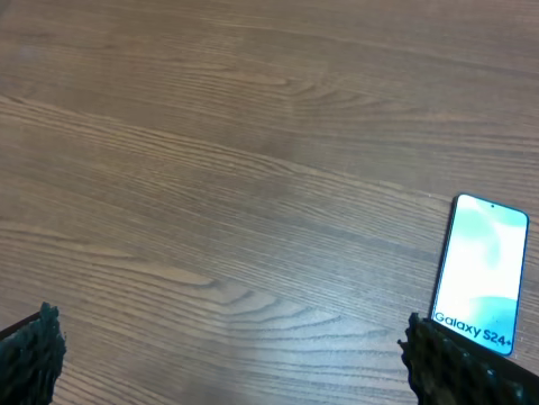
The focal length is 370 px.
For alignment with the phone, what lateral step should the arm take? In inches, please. Right: 9.4 in
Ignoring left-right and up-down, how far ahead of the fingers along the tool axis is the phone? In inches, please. Approximately 8.2 in
